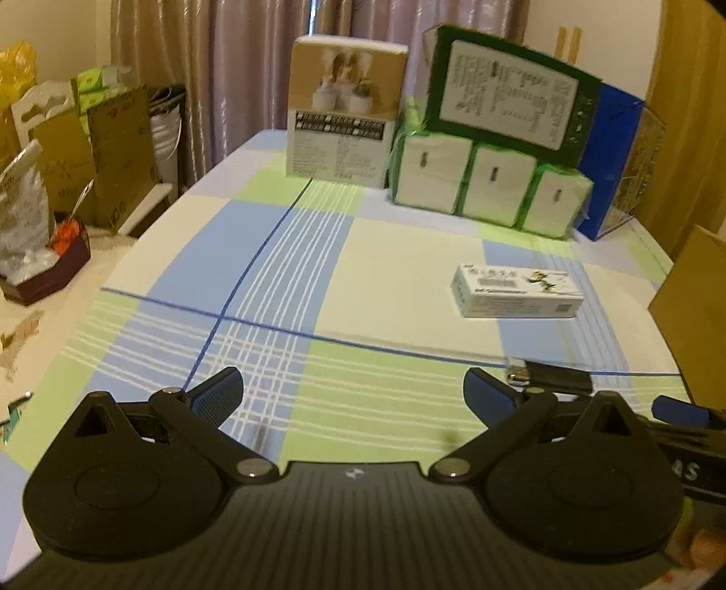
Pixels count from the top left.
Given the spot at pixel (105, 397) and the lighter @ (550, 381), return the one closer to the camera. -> the spot at pixel (105, 397)
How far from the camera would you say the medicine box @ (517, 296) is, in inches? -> 10.1 in
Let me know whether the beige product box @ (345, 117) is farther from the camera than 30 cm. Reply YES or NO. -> YES
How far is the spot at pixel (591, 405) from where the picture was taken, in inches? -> 2.9 in
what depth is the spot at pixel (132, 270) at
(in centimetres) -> 26.4 cm
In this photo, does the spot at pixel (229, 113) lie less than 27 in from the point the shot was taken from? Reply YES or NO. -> NO
